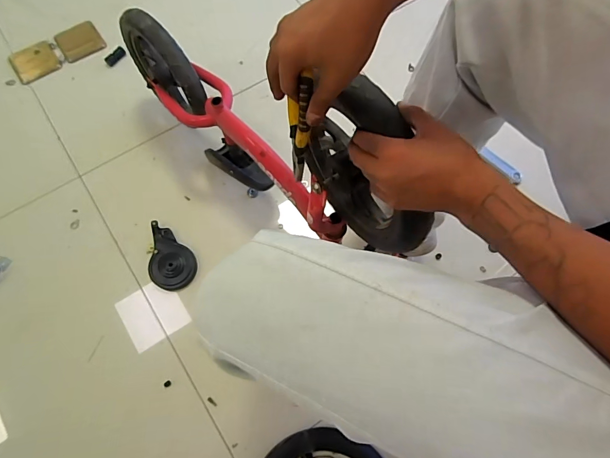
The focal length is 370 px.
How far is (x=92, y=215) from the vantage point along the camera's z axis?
34.90 inches

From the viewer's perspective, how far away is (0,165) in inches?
36.62

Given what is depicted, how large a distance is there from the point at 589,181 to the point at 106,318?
0.87m

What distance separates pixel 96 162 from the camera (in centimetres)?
92.7

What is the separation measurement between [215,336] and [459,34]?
1.285 feet

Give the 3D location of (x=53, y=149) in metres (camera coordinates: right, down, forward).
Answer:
(-0.646, -0.202, 0.935)

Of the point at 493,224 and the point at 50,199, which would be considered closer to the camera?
the point at 493,224

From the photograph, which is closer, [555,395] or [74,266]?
[555,395]

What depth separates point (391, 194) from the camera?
373 mm

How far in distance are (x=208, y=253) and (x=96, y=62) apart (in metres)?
0.66

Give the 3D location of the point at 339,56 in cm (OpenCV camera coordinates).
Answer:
(2.8, -14.2, 31.1)

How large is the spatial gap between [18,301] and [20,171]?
337 mm

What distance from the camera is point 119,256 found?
85.5 cm

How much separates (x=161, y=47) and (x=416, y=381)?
755mm

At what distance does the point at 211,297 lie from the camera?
0.869 ft

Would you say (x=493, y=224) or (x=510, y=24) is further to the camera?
(x=510, y=24)

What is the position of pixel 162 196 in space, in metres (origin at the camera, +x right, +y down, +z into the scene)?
(-0.353, -0.080, 0.906)

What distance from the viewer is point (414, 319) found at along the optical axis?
0.819ft

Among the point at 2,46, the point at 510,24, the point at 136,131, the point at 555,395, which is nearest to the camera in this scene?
the point at 555,395

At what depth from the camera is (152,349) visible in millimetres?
773

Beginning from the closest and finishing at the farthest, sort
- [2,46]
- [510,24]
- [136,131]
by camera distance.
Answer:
[510,24] < [136,131] < [2,46]

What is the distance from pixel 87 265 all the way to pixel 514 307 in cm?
87.3

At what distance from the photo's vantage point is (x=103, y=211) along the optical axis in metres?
0.89
